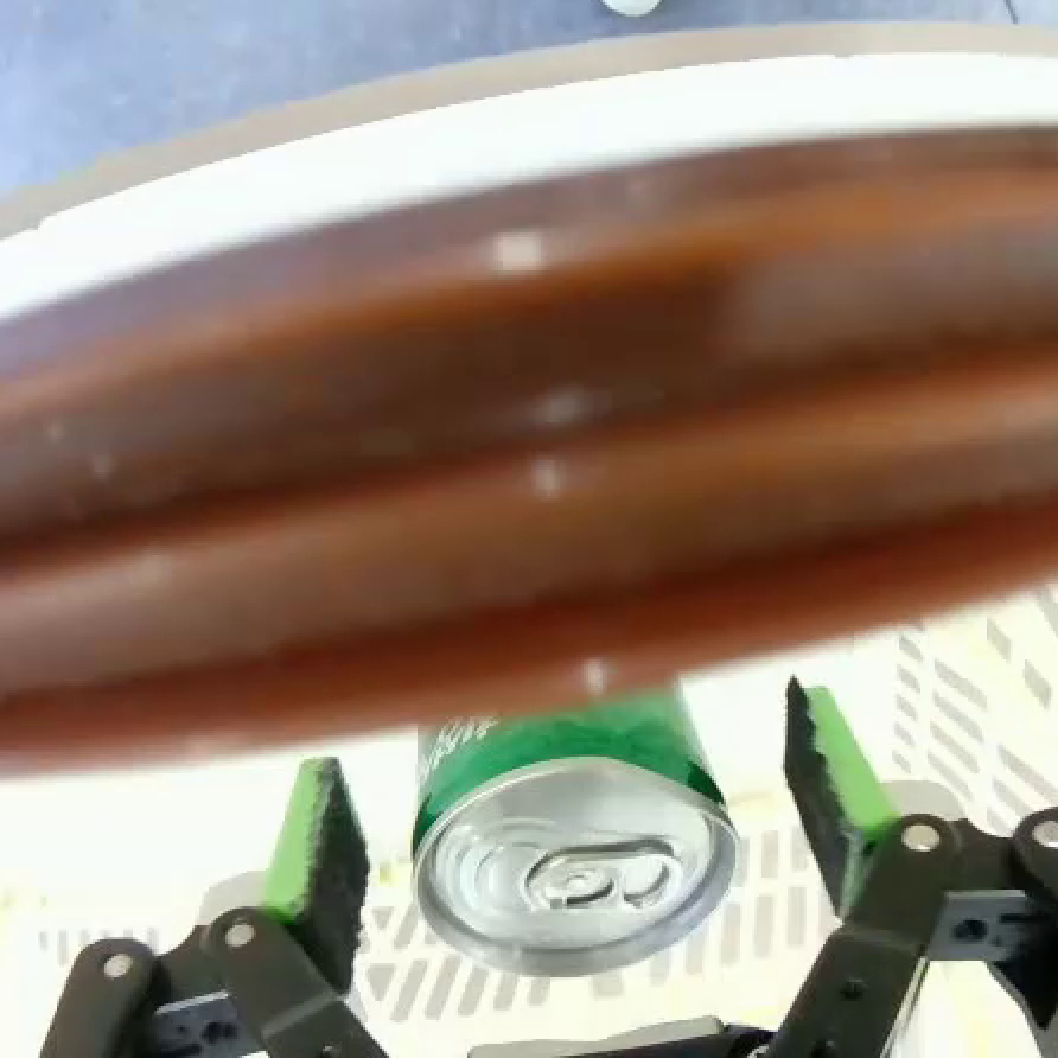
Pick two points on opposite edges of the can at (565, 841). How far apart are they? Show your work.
Real span ≈ 5.0 cm
Edges: (412, 861), (730, 820)
Span in the image = √((730 - 412)² + (861 - 820)²) = 321 px
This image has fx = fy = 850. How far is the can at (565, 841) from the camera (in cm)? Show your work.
Depth = focal length × real span / span in the image = 850 × 5.0 / 321 = 13.2 cm
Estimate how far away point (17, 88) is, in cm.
19.7
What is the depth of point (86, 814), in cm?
28.7
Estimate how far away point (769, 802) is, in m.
0.301
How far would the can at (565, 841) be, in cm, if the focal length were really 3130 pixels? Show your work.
Depth = focal length × real span / span in the image = 3130 × 5.0 / 321 = 48.8 cm
